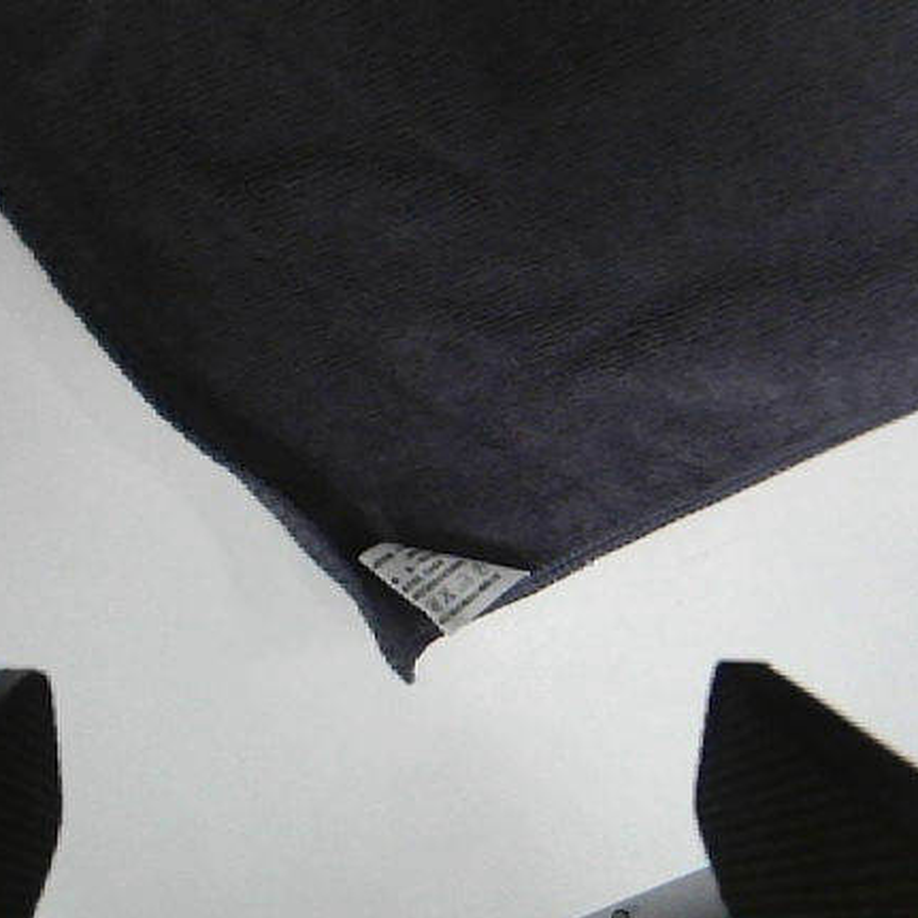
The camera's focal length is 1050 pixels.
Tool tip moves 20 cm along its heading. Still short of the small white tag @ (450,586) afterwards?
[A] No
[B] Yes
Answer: [A]
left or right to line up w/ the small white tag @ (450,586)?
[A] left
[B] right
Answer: [B]
